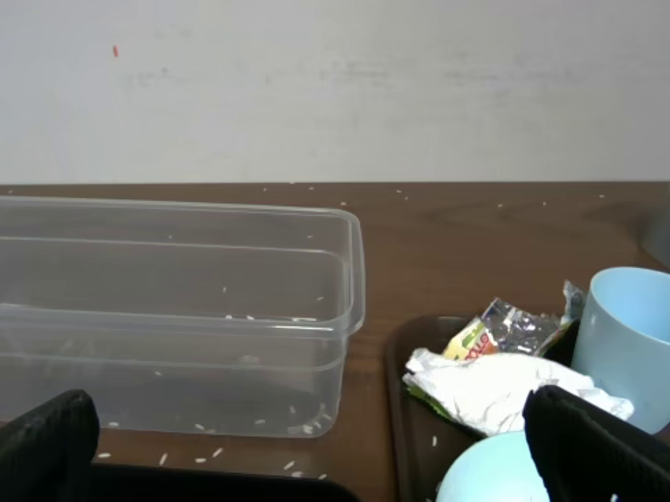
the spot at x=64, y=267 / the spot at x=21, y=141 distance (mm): 317
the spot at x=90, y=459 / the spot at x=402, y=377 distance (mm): 241
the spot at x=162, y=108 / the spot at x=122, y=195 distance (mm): 122
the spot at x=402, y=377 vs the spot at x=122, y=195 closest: spot at x=402, y=377
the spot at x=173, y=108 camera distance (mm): 554
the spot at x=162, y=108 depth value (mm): 552
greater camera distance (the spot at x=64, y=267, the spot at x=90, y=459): spot at x=64, y=267
